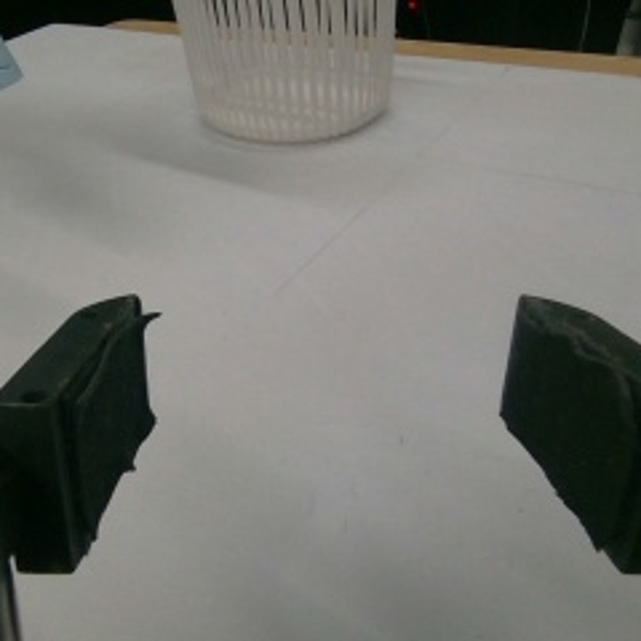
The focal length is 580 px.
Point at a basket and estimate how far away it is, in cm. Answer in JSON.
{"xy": [289, 68], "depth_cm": 30.3}
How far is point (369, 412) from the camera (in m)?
0.185
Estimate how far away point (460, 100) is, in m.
0.361
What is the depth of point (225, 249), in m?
0.263
